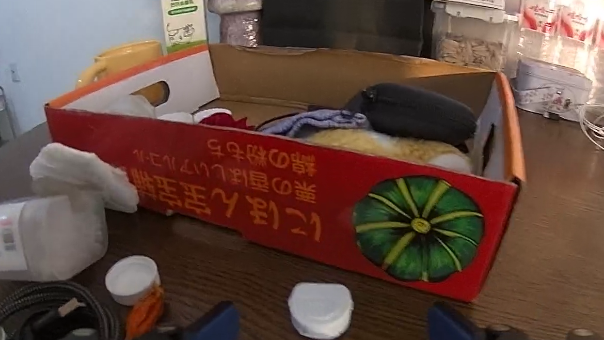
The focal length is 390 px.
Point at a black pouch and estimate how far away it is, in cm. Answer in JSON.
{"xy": [416, 108], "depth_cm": 20.6}
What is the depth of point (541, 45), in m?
0.473
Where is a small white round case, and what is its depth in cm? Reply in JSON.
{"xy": [319, 310], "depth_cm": 16.4}
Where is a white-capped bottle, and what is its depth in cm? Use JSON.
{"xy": [49, 238], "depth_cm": 15.2}
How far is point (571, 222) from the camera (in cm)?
24.7
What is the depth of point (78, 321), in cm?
15.1
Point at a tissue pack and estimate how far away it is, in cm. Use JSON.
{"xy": [82, 172], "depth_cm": 17.3}
